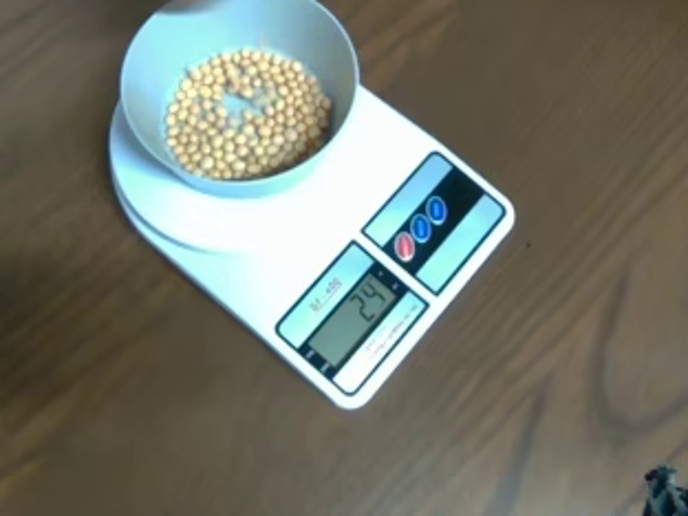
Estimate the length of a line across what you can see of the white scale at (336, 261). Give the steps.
True span ≈ 15.3 cm
Edge pixels: (210, 294), (377, 97)
Span in pixels = √((377 − 210)² + (294 − 97)²) = 258 px
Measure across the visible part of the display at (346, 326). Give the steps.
True span ≈ 5.1 cm
Edge pixels: (323, 354), (384, 284)
Span in pixels = √((384 − 323)² + (354 − 284)²) = 93 px
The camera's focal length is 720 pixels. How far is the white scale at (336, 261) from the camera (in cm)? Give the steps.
Distance from the camera = focal length × true span ÷ span in pixels = 720 × 15.3 ÷ 258 = 42.7 cm
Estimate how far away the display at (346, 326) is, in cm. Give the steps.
Distance from the camera = focal length × true span ÷ span in pixels = 720 × 5.1 ÷ 93 = 39.5 cm
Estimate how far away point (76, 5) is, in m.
0.479
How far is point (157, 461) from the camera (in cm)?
38.2
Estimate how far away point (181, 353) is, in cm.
40.0
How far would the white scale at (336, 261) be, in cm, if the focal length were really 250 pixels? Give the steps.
Distance from the camera = focal length × true span ÷ span in pixels = 250 × 15.3 ÷ 258 = 14.8 cm
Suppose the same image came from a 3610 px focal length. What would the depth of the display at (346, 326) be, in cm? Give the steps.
Distance from the camera = focal length × true span ÷ span in pixels = 3610 × 5.1 ÷ 93 = 198.0 cm
